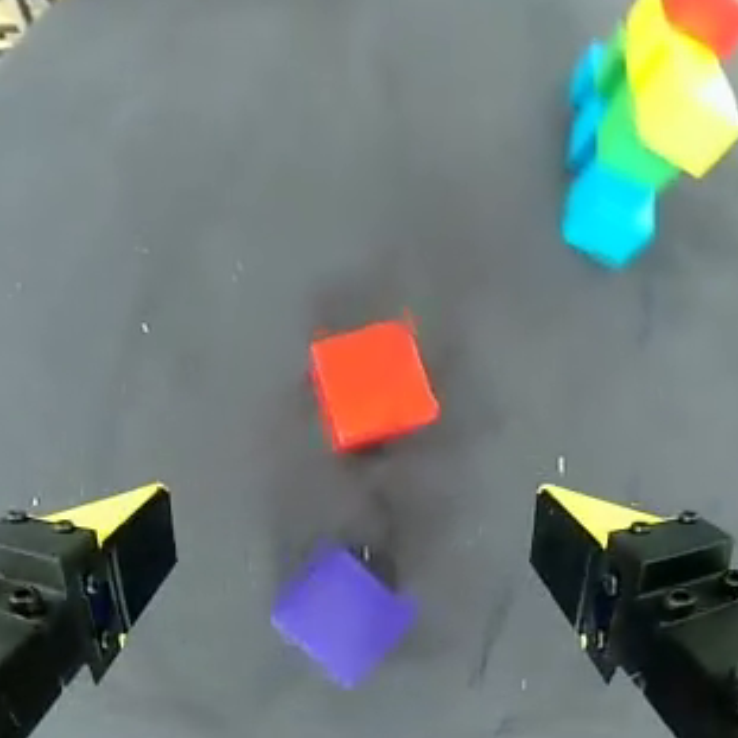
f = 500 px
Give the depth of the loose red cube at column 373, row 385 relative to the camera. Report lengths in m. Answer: 0.146 m
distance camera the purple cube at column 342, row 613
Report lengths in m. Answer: 0.120 m
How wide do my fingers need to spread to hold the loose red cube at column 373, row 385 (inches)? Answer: 1.3 in
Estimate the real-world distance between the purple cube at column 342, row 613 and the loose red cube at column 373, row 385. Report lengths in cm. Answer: 6.7 cm
